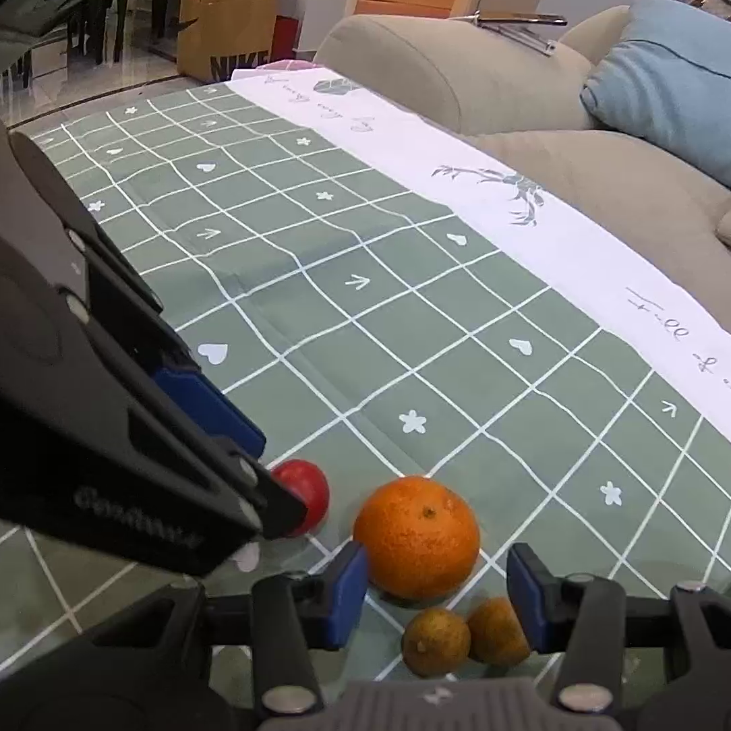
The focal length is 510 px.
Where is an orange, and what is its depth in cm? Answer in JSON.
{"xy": [418, 531], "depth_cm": 17.2}
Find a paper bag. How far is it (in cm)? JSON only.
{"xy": [227, 29], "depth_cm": 119.4}
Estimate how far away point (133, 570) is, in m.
0.165
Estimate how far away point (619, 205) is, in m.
0.493
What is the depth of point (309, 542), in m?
0.193
